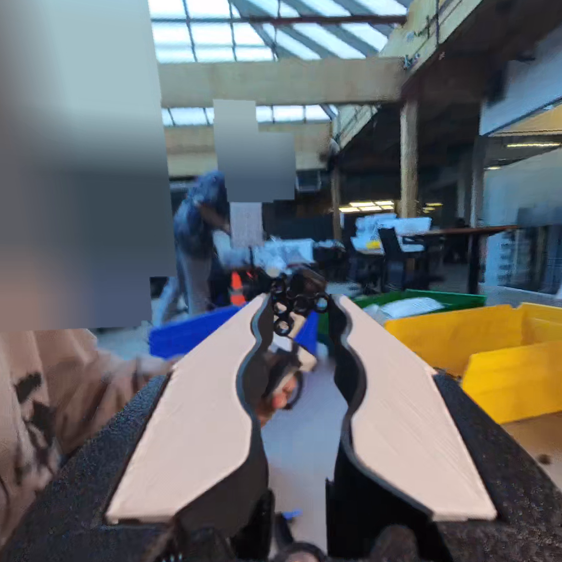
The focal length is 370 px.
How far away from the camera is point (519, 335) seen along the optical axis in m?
0.631

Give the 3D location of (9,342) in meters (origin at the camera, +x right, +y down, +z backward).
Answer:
(-0.239, 0.061, -0.341)

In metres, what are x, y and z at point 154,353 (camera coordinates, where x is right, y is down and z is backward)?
(-0.224, 0.140, -0.667)

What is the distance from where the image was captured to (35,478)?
0.321 m

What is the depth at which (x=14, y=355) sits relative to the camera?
1.132 feet

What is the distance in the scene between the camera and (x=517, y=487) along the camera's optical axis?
0.194ft

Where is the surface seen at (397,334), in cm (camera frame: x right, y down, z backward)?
(19.4, 9.6, -58.7)

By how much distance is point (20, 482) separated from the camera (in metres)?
0.296

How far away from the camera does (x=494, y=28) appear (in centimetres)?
496.0

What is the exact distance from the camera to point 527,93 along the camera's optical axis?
5.017 meters

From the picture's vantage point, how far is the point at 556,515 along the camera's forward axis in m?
0.054

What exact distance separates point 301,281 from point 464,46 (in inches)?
248.19

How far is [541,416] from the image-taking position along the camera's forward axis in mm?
423

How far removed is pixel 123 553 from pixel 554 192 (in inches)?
234.58

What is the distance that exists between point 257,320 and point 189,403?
40mm
